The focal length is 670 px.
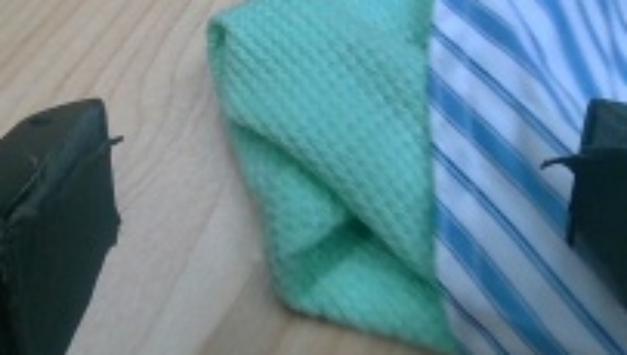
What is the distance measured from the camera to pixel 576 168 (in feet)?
0.334

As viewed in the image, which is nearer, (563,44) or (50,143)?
(50,143)

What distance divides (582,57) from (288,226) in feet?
0.225

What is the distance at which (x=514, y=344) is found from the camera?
0.339 feet

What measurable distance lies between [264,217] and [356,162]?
2.5 cm

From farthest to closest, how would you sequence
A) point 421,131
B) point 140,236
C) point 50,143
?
point 140,236 → point 421,131 → point 50,143

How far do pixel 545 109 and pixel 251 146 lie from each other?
54mm

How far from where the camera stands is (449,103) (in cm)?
11.7

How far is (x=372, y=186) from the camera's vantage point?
115 mm

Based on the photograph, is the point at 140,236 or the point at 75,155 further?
the point at 140,236

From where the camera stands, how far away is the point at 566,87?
0.130 m

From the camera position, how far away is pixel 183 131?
15.0cm

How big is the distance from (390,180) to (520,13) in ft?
0.145

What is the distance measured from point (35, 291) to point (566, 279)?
75 millimetres

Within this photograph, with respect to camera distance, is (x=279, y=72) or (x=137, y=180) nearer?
(x=279, y=72)

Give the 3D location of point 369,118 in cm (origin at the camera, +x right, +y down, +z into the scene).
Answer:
(1.0, -1.0, 11.8)

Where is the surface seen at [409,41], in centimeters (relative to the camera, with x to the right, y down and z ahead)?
(1.8, -2.6, 12.8)

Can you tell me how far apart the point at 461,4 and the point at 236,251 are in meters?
0.066

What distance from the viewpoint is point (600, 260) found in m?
0.098

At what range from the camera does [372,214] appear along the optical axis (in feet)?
0.380

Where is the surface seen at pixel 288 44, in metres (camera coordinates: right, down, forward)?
(-0.005, -0.025, 0.124)

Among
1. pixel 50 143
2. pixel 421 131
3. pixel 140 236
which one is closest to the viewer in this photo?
pixel 50 143

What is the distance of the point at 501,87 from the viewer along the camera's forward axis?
11.8cm
